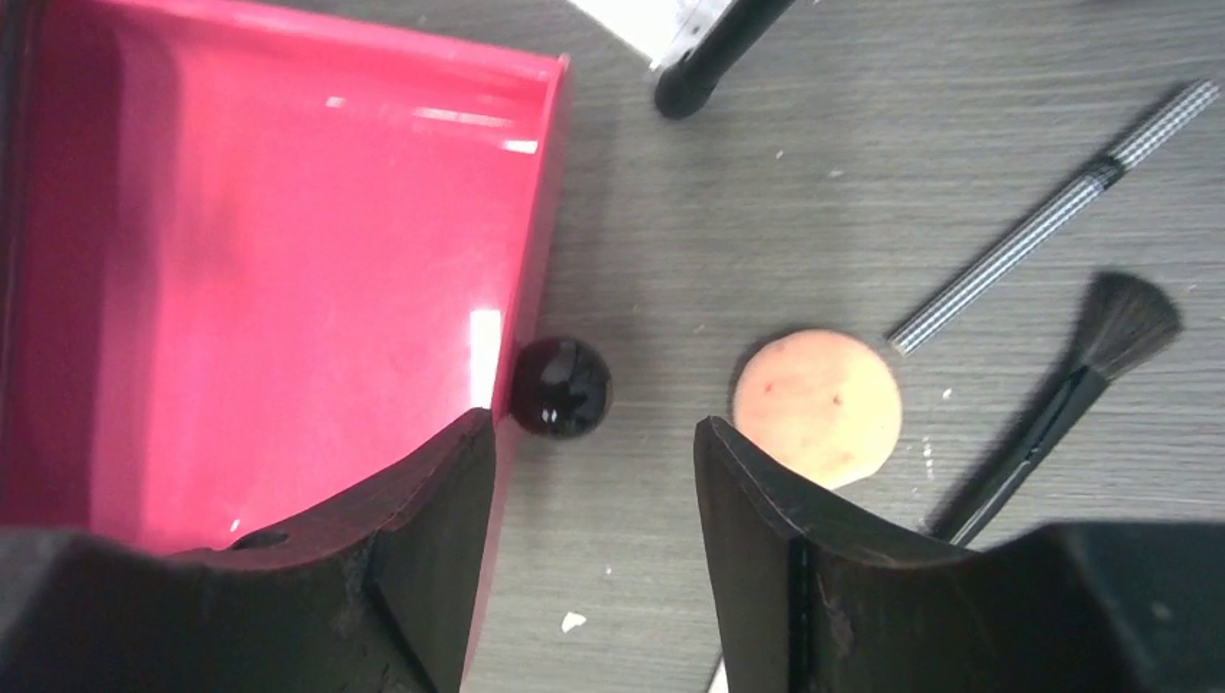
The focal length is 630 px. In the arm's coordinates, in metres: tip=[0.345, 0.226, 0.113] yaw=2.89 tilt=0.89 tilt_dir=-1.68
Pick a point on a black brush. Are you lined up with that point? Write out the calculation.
Black brush: pixel (1128, 321)
Spot straight below the gripper: (613, 416)
Gap right in the image ≈ 0.167 m
Gap up in the image ≈ 0.029 m
Image right, in the arm's axes = (cos(yaw), sin(yaw)) = (cos(2.89), sin(2.89)) = (-0.969, 0.249)
Image up, in the arm's axes = (-sin(yaw), cos(yaw)) = (-0.249, -0.969)
Move = gap right × image right + gap up × image up = 0.167 × (-0.969, 0.249) + 0.029 × (-0.249, -0.969) = (-0.169, 0.013) m
Target = tip + move = (0.345, 0.226) + (-0.169, 0.013) = (0.176, 0.239) m
Distance to move = √((-0.169)² + 0.013²) = 0.169 m
Lined up (within 0.02 m)? 0.169 ≥ 0.02, so no
